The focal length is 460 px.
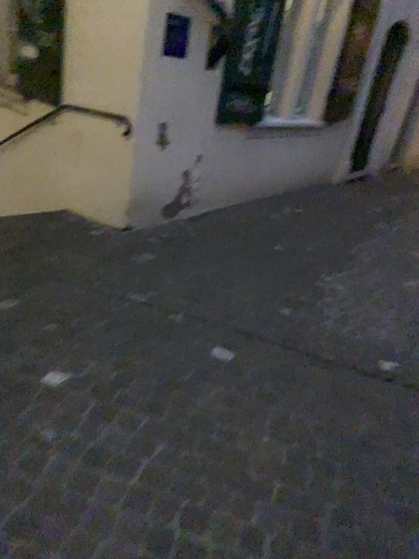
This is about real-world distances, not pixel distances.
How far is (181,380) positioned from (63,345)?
1.97ft

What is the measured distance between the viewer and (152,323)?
2574 millimetres

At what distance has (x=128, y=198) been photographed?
12.0ft

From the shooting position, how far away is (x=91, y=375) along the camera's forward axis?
2.06 metres

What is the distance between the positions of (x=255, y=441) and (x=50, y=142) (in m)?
3.17

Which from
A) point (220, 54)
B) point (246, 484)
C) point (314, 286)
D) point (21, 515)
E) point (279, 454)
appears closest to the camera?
point (21, 515)

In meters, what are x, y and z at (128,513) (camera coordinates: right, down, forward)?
(-0.26, 0.77, 1.47)

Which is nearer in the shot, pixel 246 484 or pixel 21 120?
pixel 246 484

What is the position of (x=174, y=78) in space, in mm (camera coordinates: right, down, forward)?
(-271, -1544, 3652)

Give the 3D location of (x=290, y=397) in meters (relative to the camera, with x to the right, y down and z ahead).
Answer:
(0.39, 0.60, 2.21)

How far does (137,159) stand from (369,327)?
2.13 metres

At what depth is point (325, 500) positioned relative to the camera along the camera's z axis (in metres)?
1.69

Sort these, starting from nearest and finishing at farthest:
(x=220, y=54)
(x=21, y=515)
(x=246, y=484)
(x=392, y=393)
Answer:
(x=21, y=515) → (x=246, y=484) → (x=392, y=393) → (x=220, y=54)

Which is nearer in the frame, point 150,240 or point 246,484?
point 246,484

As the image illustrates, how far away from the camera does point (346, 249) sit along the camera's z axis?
4617 millimetres

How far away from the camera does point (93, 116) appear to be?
11.7 feet

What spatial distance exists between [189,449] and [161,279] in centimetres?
150

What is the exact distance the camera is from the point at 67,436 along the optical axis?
171 cm

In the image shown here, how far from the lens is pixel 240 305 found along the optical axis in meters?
3.01

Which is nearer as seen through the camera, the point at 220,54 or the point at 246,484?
the point at 246,484

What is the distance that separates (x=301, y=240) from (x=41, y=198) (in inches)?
98.1

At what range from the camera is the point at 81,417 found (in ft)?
5.95

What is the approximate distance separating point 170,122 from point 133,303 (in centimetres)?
178
